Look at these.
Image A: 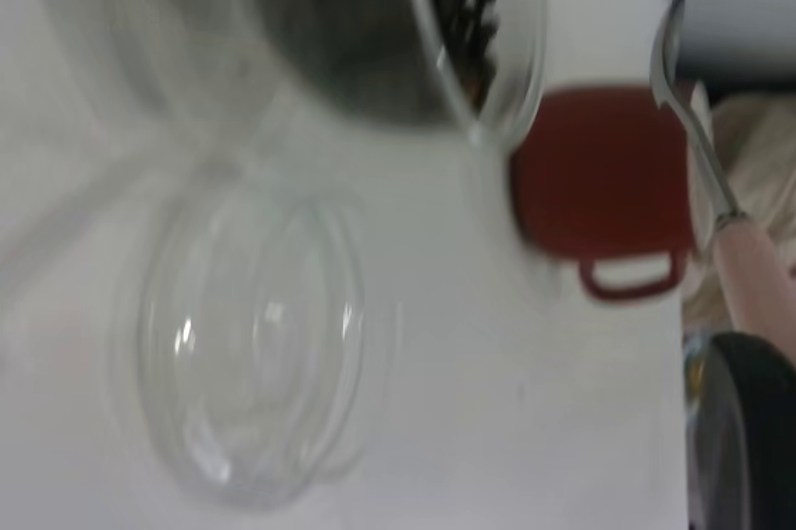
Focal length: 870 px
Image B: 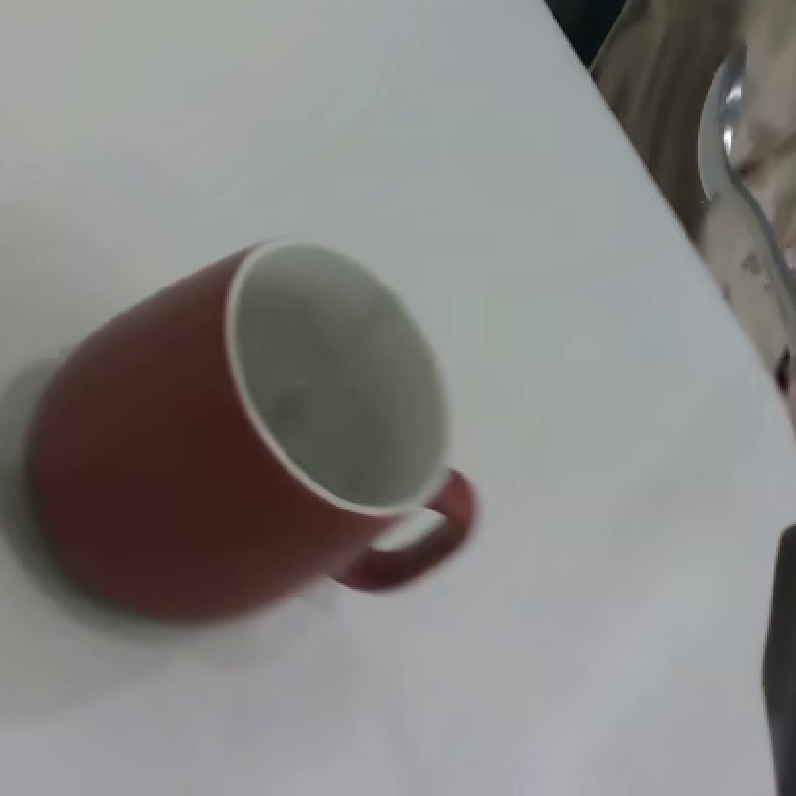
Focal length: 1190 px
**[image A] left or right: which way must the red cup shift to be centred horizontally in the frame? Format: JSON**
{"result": "left"}

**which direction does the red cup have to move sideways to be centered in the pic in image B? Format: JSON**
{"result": "right"}

